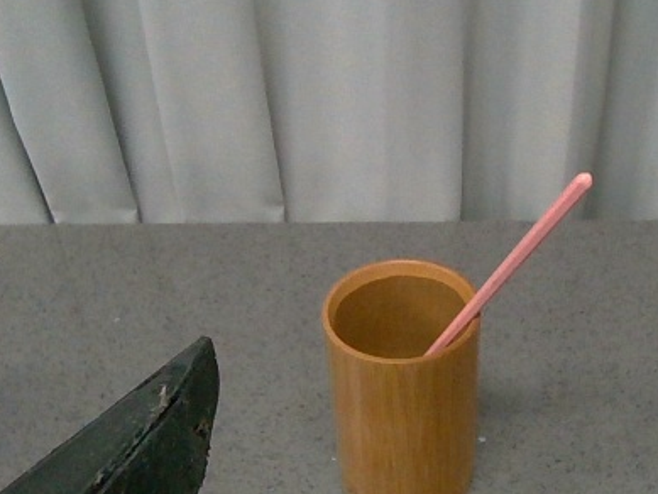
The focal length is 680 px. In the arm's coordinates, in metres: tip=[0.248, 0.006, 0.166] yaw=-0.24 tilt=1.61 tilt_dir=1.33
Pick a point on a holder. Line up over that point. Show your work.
Holder: at (401, 391)
Where the gripper would land: below the picture
Offset right in the picture ~ -0.024 m
Offset up in the picture ~ 0.164 m
Picture right, in the arm's axes = (cos(yaw), sin(yaw)) = (cos(-0.24), sin(-0.24)) = (0.971, -0.238)
Picture up, in the arm's axes = (-sin(yaw), cos(yaw)) = (0.238, 0.971)
Move = offset right * picture right + offset up * picture up = -0.024 * (0.971, -0.238) + 0.164 * (0.238, 0.971) = (0.016, 0.165) m
Goal = tip + move = (0.248, 0.006) + (0.016, 0.165) = (0.264, 0.171) m
Distance to move = sqrt(0.016**2 + 0.165**2) = 0.166 m
Already lined up (within 0.02 m)? 0.166 >= 0.02, so no
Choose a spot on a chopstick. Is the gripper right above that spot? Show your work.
Chopstick: at (511, 263)
Where the gripper would land: below the picture
Offset right in the picture ~ 0.030 m
Offset up in the picture ~ 0.186 m
Picture right, in the arm's axes = (cos(yaw), sin(yaw)) = (cos(-0.24), sin(-0.24)) = (0.971, -0.238)
Picture up, in the arm's axes = (-sin(yaw), cos(yaw)) = (0.238, 0.971)
Move = offset right * picture right + offset up * picture up = 0.030 * (0.971, -0.238) + 0.186 * (0.238, 0.971) = (0.073, 0.173) m
Goal = tip + move = (0.248, 0.006) + (0.073, 0.173) = (0.321, 0.179) m
Distance to move = sqrt(0.073**2 + 0.173**2) = 0.188 m
Lined up (within 0.02 m)? 0.188 >= 0.02, so no
